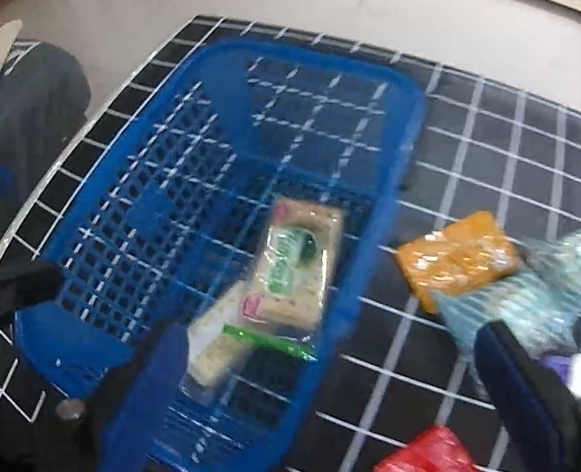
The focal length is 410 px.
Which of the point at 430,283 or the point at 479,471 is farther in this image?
the point at 430,283

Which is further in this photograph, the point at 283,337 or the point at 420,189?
the point at 420,189

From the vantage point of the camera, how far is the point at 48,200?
39.4 centimetres

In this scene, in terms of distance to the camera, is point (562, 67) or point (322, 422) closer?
point (322, 422)

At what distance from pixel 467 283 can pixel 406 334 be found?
0.200ft

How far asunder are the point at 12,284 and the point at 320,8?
1.321 metres

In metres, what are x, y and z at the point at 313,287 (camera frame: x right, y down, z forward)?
(0.015, 0.036, 0.283)

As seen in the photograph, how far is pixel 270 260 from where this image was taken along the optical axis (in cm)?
29.7

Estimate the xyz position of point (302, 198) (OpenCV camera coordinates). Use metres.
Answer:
(0.010, -0.032, 0.351)

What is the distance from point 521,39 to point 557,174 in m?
1.002

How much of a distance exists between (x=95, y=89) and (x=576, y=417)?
1374 millimetres

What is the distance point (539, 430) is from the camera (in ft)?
0.215

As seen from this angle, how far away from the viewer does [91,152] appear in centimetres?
41.8

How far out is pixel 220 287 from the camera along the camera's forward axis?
1.056 feet

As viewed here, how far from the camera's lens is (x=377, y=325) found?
291mm

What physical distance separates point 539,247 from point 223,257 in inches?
10.42

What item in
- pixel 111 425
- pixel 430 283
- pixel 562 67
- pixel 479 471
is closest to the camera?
pixel 111 425

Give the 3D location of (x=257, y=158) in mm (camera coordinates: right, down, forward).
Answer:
(-31, -70, 370)

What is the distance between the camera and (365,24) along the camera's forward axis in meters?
1.113

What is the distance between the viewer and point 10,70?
0.569 meters

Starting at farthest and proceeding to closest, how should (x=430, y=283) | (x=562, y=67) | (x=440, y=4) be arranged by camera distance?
(x=440, y=4) → (x=562, y=67) → (x=430, y=283)

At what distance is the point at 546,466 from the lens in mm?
59

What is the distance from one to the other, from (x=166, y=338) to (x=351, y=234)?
9.57 inches
